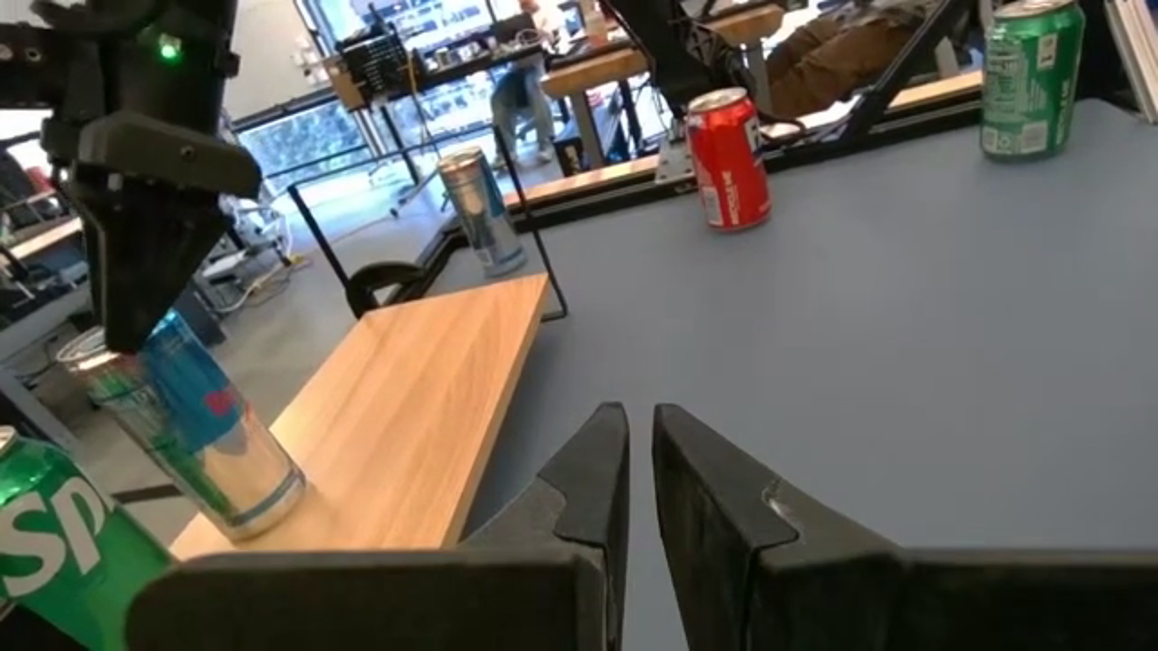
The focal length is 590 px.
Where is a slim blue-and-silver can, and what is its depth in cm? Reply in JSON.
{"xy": [464, 169], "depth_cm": 61.2}
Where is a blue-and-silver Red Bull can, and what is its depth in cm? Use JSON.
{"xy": [163, 387], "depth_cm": 29.1}
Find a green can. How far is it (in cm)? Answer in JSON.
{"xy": [1035, 82], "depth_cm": 48.3}
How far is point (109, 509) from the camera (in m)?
0.264
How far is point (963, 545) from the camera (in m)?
0.256
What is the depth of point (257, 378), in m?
2.644
